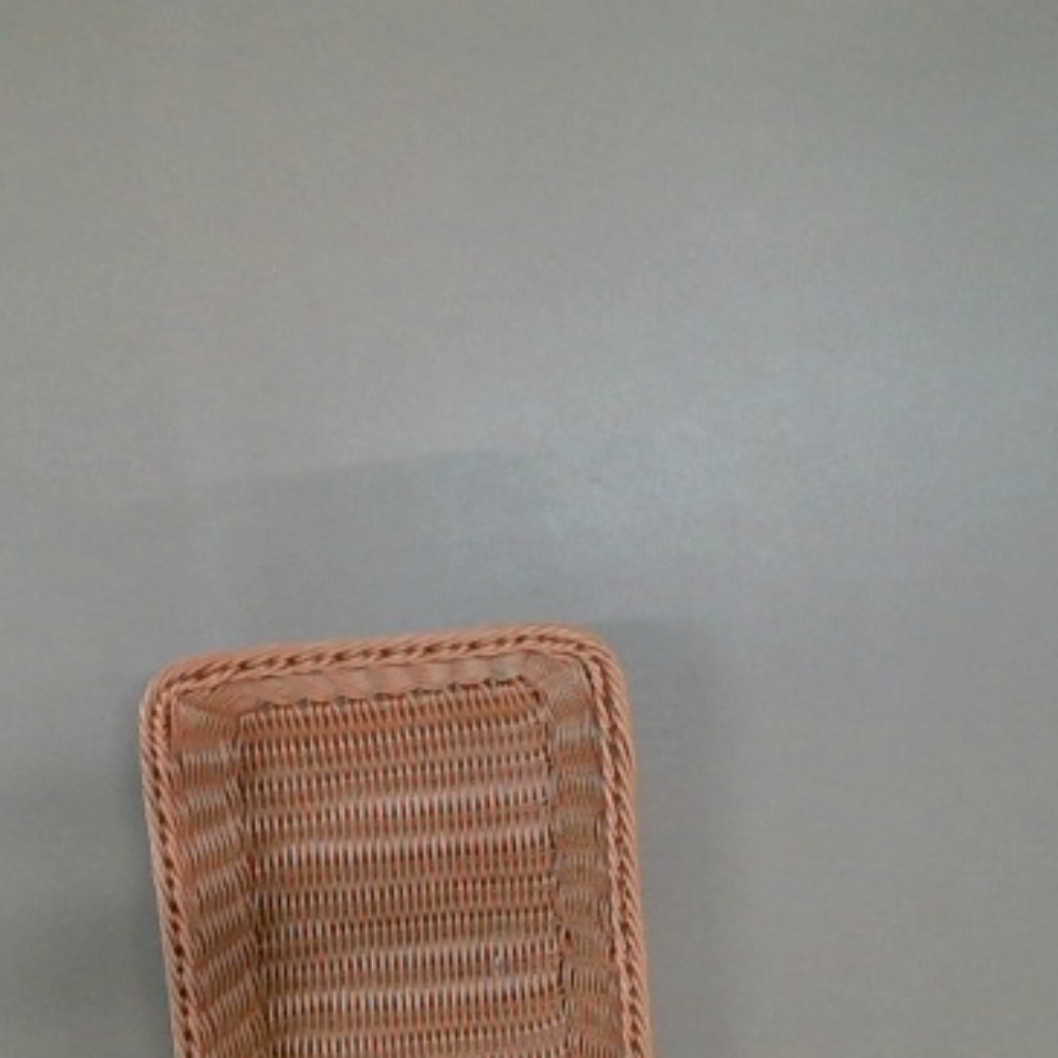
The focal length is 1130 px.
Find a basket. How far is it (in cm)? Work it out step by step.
Position in the image: (395, 824)
Endpoints: (171, 982), (642, 939)
Size in the image = sqrt((642 - 171)^2 + (982 - 939)^2) = 473 px
Real size ≈ 23.8 cm
Depth = focal length * real size / size in the image = 1130 * 23.8 / 473 = 56.9 cm
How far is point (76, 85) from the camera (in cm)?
58.7
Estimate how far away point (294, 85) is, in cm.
58.6
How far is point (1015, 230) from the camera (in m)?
0.589
